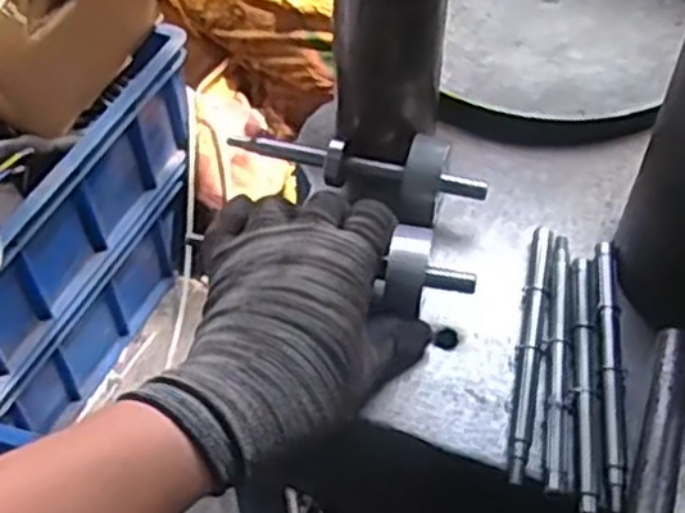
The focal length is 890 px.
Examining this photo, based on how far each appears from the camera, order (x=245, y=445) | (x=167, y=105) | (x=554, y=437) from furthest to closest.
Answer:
(x=167, y=105) > (x=554, y=437) > (x=245, y=445)

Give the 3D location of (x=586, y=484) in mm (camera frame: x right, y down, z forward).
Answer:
(119, 111, 433)

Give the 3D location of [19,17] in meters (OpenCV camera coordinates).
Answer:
(-0.269, -0.199, 0.739)

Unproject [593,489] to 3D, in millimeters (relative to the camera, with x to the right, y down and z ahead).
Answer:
(121, 113, 432)

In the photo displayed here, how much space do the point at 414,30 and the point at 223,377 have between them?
22.8 cm

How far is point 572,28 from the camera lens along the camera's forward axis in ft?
2.11

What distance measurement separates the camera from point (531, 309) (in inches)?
19.69

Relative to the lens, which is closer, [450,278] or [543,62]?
[450,278]

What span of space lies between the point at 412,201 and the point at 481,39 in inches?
6.98

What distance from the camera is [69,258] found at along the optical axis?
2.918 feet

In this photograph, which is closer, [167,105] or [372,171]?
[372,171]

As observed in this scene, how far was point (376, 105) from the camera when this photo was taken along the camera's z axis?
21.20 inches

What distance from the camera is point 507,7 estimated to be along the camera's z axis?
0.66 meters

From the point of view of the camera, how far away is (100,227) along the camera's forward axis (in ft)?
3.03

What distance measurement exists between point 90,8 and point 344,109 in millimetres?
368

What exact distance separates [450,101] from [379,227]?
0.18m

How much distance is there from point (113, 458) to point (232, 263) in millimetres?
138

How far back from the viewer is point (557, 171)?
0.58 metres

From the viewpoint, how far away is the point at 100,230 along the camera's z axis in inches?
36.41

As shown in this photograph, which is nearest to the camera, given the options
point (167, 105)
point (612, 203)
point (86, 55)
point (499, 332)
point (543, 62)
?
point (499, 332)

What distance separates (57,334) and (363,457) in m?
0.33

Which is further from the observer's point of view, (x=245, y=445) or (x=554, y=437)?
(x=554, y=437)

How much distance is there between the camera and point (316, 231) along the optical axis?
0.46 meters
